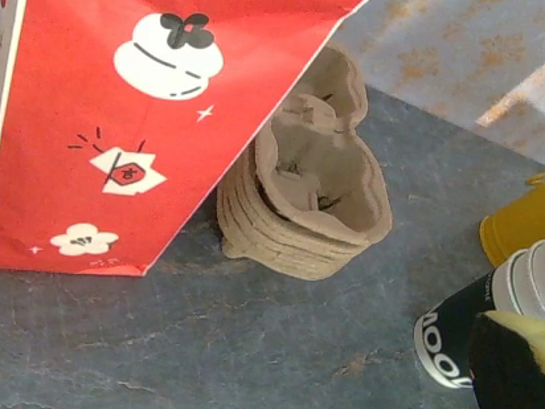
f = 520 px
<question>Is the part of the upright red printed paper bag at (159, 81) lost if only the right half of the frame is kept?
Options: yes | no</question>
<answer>yes</answer>
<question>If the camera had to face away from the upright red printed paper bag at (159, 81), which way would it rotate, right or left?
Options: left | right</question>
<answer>right</answer>
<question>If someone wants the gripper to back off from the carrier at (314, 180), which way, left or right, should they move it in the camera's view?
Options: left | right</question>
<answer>left</answer>
